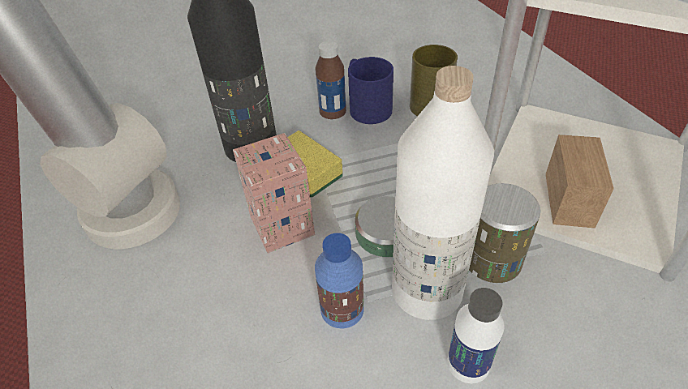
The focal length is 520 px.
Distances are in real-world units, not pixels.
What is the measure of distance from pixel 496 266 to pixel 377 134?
329 mm

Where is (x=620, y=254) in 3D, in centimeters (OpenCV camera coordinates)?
(35.0, 7.7, 66.1)

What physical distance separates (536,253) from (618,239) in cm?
10.6

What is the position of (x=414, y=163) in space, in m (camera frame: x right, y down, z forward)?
(0.063, -0.028, 0.461)

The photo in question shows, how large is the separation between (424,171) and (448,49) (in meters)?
0.462

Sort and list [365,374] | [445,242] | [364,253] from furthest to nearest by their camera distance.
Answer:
1. [364,253]
2. [365,374]
3. [445,242]

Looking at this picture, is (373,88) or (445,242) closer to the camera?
(445,242)

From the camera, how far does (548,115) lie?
2.806 ft

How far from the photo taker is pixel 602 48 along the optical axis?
2135 mm

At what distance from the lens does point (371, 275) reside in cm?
66.7

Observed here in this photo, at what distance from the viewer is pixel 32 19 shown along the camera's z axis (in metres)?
0.552

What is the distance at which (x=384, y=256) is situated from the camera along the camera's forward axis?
2.231 feet

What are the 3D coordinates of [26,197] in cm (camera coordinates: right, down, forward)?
(-48.5, 0.4, 79.5)

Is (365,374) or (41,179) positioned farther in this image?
(41,179)

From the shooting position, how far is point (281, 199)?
64.4 centimetres

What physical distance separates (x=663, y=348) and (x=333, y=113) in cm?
57.4

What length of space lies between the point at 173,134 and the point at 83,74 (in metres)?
0.278

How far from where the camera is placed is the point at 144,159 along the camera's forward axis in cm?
67.3

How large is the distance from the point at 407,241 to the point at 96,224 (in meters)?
0.434

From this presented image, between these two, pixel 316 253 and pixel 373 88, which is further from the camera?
pixel 373 88

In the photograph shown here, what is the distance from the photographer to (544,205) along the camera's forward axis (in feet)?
2.362

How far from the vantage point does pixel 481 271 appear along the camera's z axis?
0.640 meters

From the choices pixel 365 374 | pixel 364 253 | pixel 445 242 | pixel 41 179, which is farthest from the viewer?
pixel 41 179
